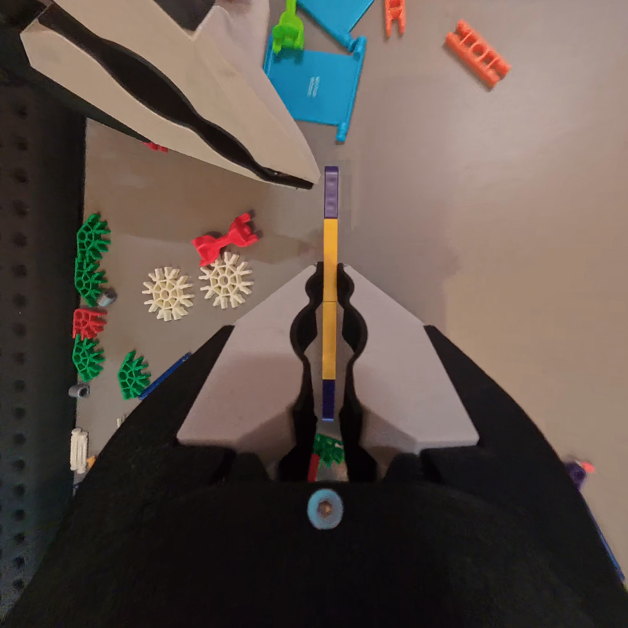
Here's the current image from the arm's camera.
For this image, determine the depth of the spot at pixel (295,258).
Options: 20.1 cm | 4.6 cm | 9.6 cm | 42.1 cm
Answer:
20.1 cm
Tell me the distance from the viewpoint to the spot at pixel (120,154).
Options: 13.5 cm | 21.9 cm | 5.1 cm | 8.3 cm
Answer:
21.9 cm
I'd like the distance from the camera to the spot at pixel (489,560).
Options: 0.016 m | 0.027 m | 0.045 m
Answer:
0.045 m
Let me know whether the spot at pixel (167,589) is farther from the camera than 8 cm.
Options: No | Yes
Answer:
No
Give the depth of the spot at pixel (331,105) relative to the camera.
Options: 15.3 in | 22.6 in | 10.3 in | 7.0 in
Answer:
7.0 in
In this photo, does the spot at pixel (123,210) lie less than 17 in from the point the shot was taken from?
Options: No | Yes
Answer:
Yes
